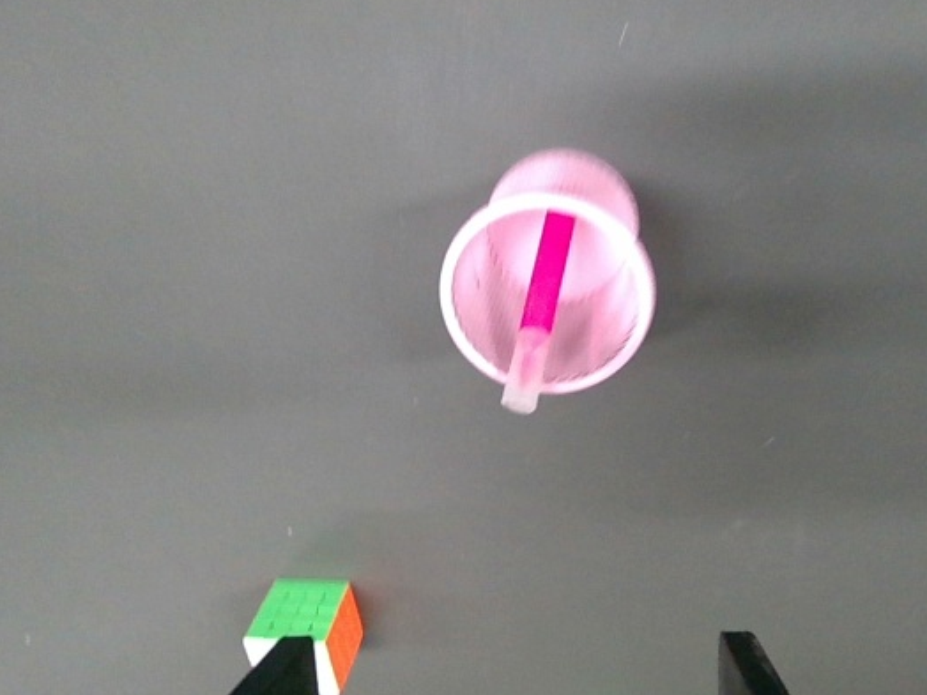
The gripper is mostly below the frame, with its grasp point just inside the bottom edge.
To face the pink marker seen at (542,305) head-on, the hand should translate 0 centimetres right and 10 centimetres up.
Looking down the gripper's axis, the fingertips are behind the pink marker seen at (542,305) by 15 centimetres.
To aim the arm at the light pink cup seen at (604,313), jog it 3 centimetres right and 10 centimetres up.
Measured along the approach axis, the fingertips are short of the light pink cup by 20 centimetres.
